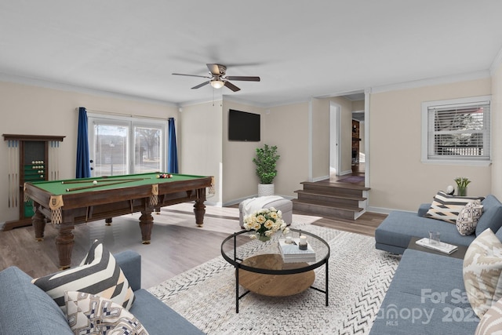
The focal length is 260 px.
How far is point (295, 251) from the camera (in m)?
2.311
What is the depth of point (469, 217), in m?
2.816
